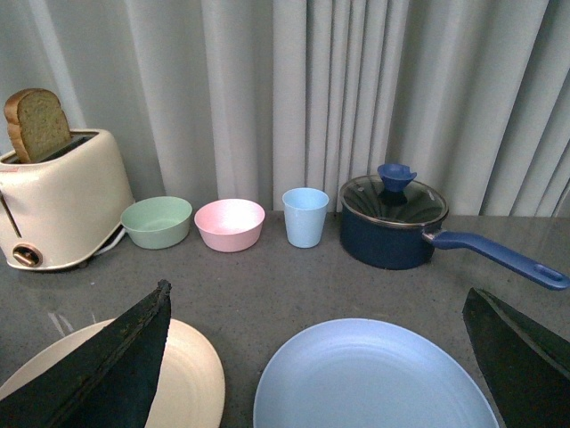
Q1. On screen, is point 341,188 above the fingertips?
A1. Yes.

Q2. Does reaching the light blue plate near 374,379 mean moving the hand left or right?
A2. Hmm, right.

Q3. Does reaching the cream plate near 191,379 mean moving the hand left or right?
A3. Hmm, left.

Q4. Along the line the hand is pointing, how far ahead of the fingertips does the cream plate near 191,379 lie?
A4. Roughly 15.6 centimeters.

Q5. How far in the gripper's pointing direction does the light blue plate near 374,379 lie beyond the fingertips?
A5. Looks like 16.6 centimeters.

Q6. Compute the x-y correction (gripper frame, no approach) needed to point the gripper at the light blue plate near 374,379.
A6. Move the gripper 8.7 centimeters to the right and 27.0 centimeters down.

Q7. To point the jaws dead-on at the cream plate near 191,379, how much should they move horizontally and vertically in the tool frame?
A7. To line the gripper up with the cream plate near 191,379 in its own frame, it should move 10.5 centimeters to the left and 25.7 centimeters down.

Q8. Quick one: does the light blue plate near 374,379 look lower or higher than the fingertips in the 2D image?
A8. The light blue plate near 374,379 is lower in the 2D image.

